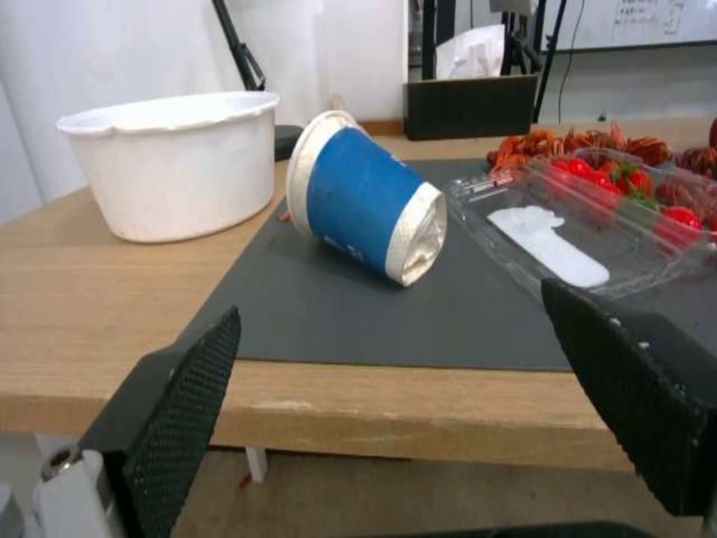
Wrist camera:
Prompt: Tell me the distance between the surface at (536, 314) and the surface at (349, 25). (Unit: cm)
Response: Roughly 58.8 cm.

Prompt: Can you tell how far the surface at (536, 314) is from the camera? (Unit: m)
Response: Around 0.238 m.

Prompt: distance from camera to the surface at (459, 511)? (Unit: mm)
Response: Somewhere near 951 mm.

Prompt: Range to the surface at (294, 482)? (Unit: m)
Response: Depth: 1.047 m.

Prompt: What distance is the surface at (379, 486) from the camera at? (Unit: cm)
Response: The surface at (379, 486) sits about 101.9 cm away.

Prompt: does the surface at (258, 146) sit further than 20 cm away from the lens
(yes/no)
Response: Yes

